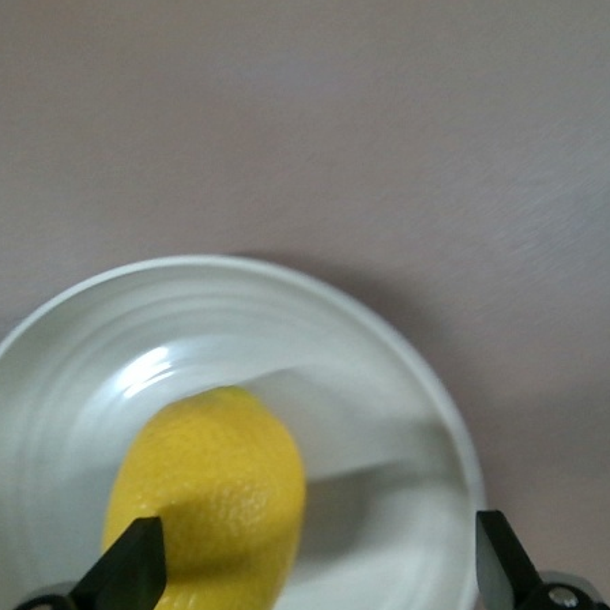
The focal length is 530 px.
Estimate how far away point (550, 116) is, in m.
0.19
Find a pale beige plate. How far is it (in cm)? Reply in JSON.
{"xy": [368, 395], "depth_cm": 19.4}
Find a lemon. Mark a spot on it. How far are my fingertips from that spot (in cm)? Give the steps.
Where the fingertips would meet: pixel (322, 519), depth ≈ 16.4 cm
Lemon: pixel (211, 503), depth ≈ 15.8 cm
Ahead = object depth - fingertip depth = 15.8 - 16.4 = -0.6 cm
Right of the fingertips ≈ -3.3 cm
Down from the fingertips ≈ -0.7 cm
Distance = sqrt(ahead^2 + right^2 + down^2) = sqrt((-0.6)^2 + (-3.3)^2 + (-0.7)^2) = 3.4 cm
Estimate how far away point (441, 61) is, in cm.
19.3
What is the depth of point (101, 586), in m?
0.11
